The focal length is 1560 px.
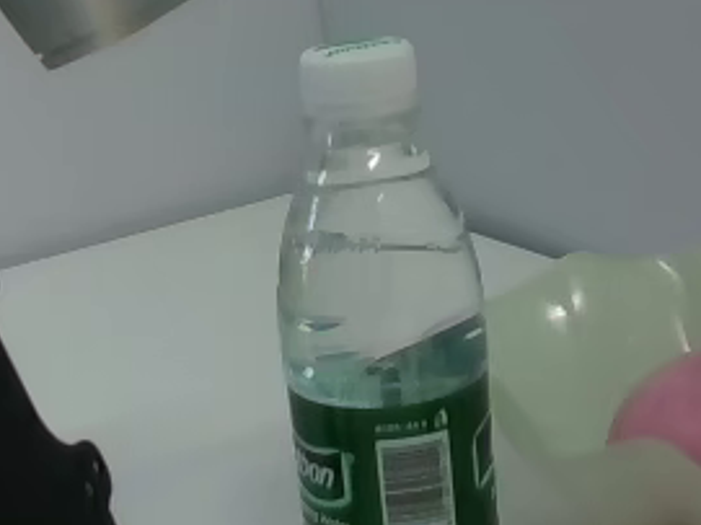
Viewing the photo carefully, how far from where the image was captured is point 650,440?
45.3 cm

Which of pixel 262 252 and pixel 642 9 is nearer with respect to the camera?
pixel 642 9

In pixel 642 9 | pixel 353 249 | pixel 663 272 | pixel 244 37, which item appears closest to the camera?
pixel 353 249

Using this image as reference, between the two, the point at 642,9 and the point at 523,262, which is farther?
the point at 523,262

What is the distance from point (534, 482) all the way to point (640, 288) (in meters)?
0.095

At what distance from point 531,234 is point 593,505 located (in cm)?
35.8

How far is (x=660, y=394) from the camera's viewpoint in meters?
0.493

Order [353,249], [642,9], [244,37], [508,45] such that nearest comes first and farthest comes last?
1. [353,249]
2. [642,9]
3. [508,45]
4. [244,37]

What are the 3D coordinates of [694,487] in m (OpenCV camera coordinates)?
(0.097, 0.064, 0.454)

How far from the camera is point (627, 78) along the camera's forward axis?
73.4cm

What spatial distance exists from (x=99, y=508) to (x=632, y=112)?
16.29 inches

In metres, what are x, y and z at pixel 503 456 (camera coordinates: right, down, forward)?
(0.056, 0.072, 0.586)

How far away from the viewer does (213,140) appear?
95.4 cm

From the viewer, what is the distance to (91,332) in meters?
0.770

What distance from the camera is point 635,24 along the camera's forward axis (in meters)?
0.717

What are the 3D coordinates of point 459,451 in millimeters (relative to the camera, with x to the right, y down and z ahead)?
(31, 54, 452)

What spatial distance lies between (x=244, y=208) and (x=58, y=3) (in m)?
0.628

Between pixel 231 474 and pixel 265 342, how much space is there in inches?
5.65

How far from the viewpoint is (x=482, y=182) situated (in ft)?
2.845

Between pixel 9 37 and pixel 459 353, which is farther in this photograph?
pixel 9 37

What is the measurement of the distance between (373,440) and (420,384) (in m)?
0.021

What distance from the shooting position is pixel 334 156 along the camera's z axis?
43.4 cm

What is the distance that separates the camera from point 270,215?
3.076 feet
